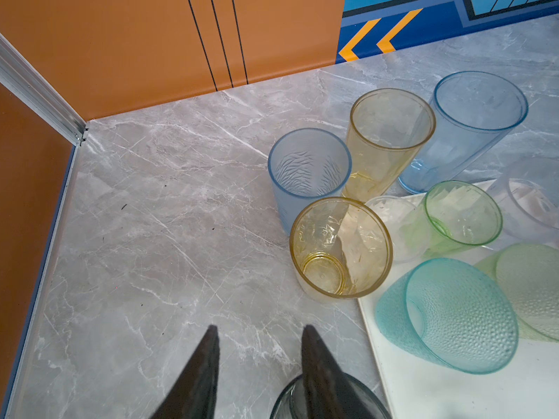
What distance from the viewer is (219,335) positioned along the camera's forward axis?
303mm

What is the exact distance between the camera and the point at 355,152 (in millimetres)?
270

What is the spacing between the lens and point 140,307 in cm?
32.2

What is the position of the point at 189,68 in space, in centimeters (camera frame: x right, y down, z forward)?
(-19.0, -27.7, 47.4)

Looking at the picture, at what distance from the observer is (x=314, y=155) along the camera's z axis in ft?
0.938

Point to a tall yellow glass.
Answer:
(387, 138)

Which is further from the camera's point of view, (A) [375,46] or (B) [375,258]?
(A) [375,46]

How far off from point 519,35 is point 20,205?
39.01 inches

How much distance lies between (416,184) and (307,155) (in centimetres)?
17.8

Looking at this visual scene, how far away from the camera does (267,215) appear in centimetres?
37.1

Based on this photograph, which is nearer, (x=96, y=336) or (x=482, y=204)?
(x=482, y=204)

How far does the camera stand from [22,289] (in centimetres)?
35.3

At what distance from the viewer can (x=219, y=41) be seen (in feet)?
1.465

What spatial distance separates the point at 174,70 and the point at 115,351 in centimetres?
48.1

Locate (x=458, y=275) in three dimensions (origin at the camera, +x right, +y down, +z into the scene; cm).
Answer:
(15.8, 5.5, 22.4)

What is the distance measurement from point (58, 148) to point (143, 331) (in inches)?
17.23

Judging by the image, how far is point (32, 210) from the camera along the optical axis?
39.1cm

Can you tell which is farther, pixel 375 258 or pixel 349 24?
pixel 349 24
